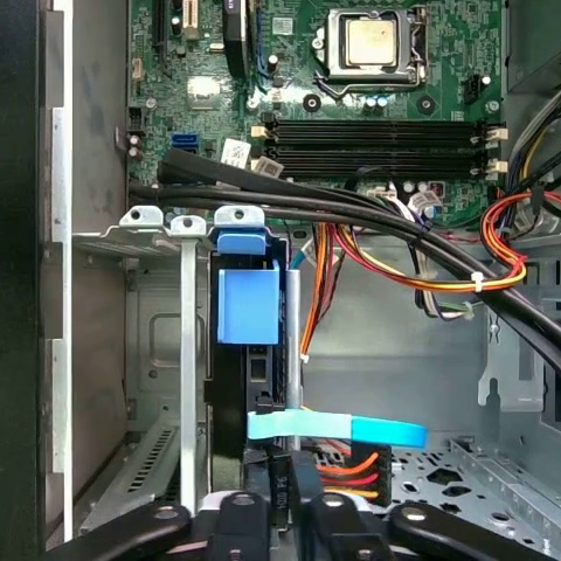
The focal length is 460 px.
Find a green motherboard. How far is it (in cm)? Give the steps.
Pixel: (182, 90)
Opposite edges: (127, 91), (500, 91)
Size in the image = 500 - 127 = 373 px
Physical size ~ 24.7 cm
Depth = focal length * physical size / size in the image = 460 * 24.7 / 373 = 30.5 cm
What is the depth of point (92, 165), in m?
0.237
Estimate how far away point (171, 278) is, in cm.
31.6
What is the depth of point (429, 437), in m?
0.319
